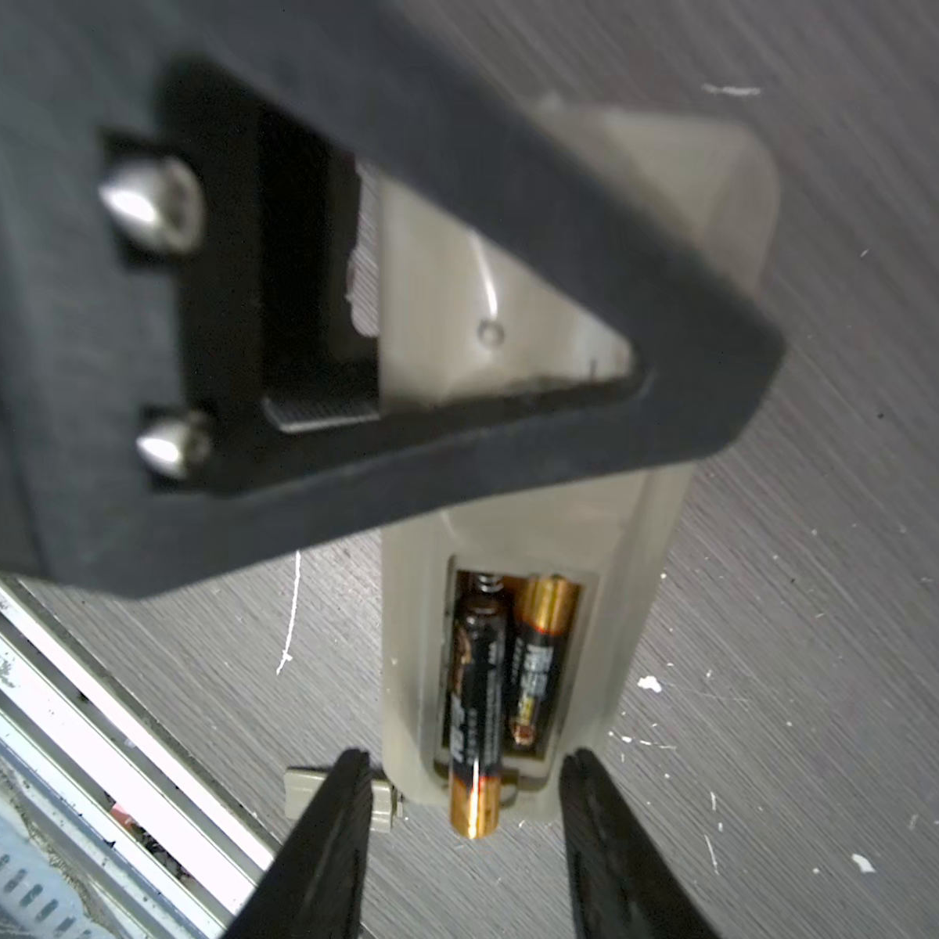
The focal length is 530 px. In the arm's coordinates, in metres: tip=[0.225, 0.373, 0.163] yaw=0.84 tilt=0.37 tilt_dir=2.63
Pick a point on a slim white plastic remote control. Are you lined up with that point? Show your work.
Slim white plastic remote control: pixel (634, 620)
Going straight down, the gripper lands at: (466, 752)
Gap right in the picture ≈ 0.029 m
Gap up in the picture ≈ 0.027 m
Picture right, in the arm's axes = (cos(yaw), sin(yaw)) = (cos(0.84), sin(0.84)) = (0.667, 0.745)
Picture up, in the arm's axes = (-sin(yaw), cos(yaw)) = (-0.745, 0.667)
Move = gap right × picture right + gap up × picture up = 0.029 × (0.667, 0.745) + 0.027 × (-0.745, 0.667) = (-0.001, 0.040) m
New position = tip + move = (0.225, 0.373) + (-0.001, 0.040) = (0.224, 0.413) m
Distance to move = √((-0.001)² + 0.040²) = 0.040 m
Lined up (within 0.02 m)? 0.040 ≥ 0.02, so no
